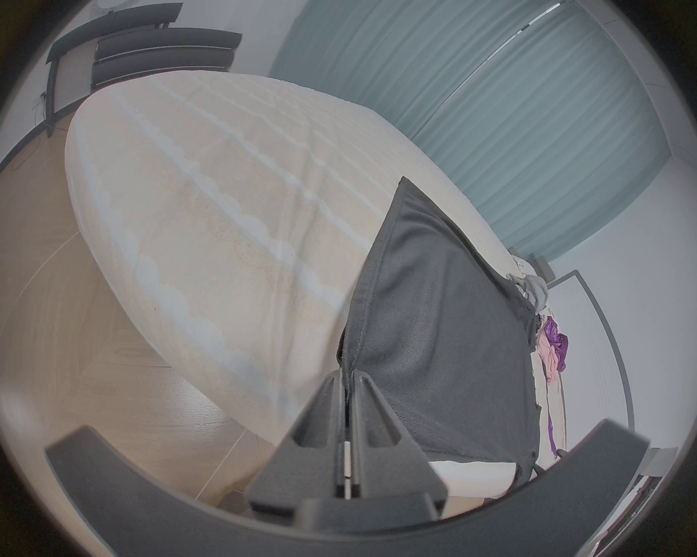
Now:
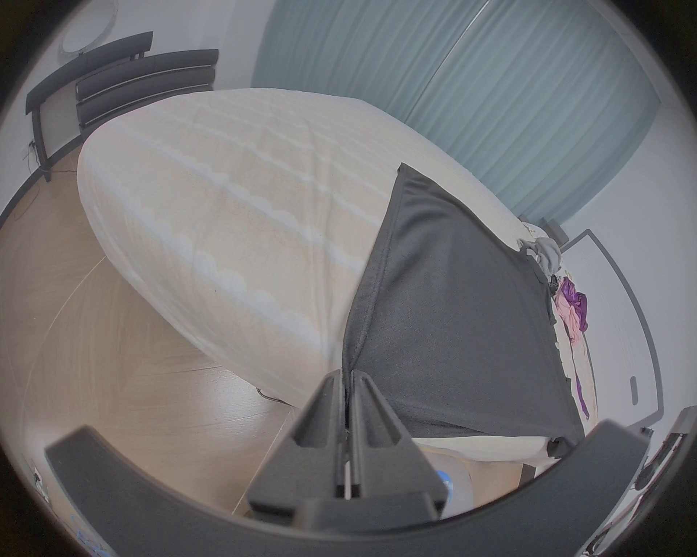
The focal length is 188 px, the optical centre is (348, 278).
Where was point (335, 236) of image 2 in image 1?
[312, 258]
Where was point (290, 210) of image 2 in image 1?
[262, 217]
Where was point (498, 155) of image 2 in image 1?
[498, 187]
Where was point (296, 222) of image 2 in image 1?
[266, 233]
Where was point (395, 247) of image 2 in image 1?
[381, 278]
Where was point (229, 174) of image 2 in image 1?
[202, 163]
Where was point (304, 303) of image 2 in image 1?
[256, 342]
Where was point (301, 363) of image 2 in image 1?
[247, 411]
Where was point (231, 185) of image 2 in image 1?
[200, 176]
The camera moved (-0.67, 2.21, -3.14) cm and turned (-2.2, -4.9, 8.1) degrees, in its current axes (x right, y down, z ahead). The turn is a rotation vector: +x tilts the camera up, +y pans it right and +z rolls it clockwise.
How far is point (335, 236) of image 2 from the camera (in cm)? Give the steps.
In image 1: (312, 258)
Lens distortion: small
With the camera's turn undone = (312, 258) rotated by (2.2, 4.9, -8.1) degrees = (325, 255)
Shift in y = 255 - 236 = 19 px
Pixels from centre = 255 - 278 = -23 px
Depth = (focal length · move down - pixels from centre · move ahead) / shift = (188 · 2.21 - (-23) · (-3.14)) / 19 = (415.48 - 72.22) / 19 = 343.26 / 19 = 18.1 cm
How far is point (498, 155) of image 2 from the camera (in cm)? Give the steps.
In image 1: (498, 187)
Lens distortion: too large to triangulate
Depth by eye ≈ 106.8 cm
